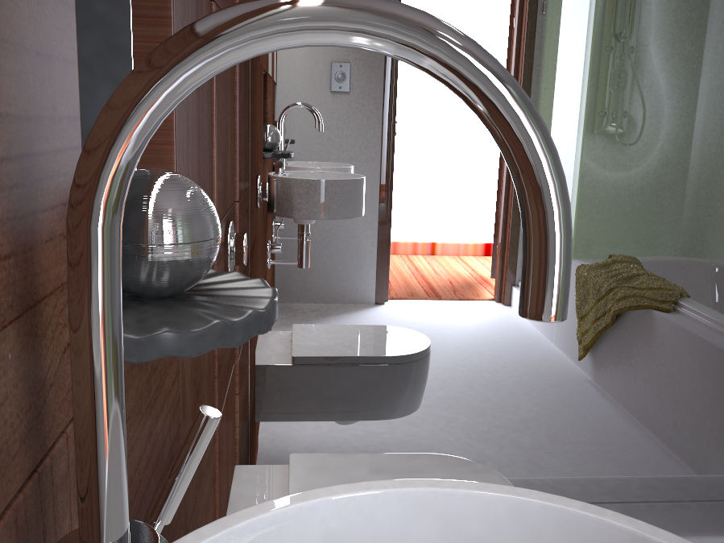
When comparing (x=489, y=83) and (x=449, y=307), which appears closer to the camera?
(x=489, y=83)

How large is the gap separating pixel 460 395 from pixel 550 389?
9.2 inches

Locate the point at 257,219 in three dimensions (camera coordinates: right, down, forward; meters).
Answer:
(-0.24, -0.12, 1.67)

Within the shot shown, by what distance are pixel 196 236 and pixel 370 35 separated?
1.06 feet

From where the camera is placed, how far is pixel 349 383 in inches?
69.9

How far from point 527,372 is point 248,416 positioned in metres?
0.71

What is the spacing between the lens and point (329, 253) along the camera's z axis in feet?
5.58

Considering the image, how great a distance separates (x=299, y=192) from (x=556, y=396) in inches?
32.9

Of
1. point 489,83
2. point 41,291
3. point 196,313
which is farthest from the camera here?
point 196,313

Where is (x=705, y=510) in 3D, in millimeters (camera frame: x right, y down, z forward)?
(915, 637, 1905)

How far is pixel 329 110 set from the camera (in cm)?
163

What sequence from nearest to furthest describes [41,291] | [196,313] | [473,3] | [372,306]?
[41,291], [196,313], [473,3], [372,306]

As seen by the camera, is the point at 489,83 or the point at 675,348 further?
the point at 675,348

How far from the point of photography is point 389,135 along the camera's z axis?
1.65m

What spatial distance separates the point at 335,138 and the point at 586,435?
101 cm

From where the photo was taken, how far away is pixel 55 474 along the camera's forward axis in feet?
1.20

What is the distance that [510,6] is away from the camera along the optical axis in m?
1.61

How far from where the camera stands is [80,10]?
0.68m

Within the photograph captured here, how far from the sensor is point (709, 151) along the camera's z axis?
1728 mm

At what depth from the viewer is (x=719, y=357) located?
6.07ft

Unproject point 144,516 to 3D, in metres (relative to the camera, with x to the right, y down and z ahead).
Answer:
(-0.18, 0.20, 0.60)

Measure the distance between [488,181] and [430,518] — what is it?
1.27m

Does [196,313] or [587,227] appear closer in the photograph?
[196,313]
